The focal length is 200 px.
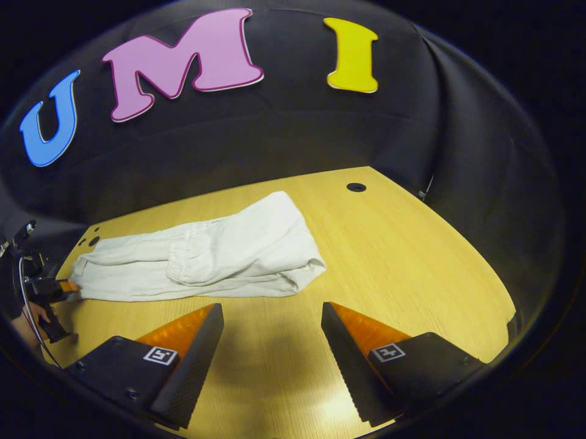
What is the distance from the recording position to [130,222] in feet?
1.596

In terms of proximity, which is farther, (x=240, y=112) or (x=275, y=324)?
(x=240, y=112)

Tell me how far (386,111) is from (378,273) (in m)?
0.527

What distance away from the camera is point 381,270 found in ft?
0.976

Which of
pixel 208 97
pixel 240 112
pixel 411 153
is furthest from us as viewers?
pixel 411 153

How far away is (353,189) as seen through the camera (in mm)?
525

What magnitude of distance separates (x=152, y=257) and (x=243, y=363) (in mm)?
317

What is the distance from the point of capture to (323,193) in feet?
1.710

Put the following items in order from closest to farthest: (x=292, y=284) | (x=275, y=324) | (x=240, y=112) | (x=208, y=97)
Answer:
(x=275, y=324), (x=292, y=284), (x=208, y=97), (x=240, y=112)

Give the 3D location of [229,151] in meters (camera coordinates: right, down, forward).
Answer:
(-0.162, -0.207, 0.472)

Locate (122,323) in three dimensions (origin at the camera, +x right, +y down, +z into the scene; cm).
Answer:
(-29.9, 21.6, 20.1)

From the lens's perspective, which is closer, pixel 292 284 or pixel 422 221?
pixel 292 284

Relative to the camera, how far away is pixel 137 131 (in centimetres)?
31.8

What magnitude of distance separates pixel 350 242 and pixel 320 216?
108 mm

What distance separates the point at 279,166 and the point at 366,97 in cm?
36.0

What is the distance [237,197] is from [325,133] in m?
0.328

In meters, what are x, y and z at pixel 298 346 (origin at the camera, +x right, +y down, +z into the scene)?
(0.013, 0.183, 0.203)

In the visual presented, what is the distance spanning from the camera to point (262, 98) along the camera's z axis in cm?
37.2

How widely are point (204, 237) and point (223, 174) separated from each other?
256 mm

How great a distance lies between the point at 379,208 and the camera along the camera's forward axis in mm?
443

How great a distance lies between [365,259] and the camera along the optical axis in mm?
322

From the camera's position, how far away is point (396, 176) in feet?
2.131
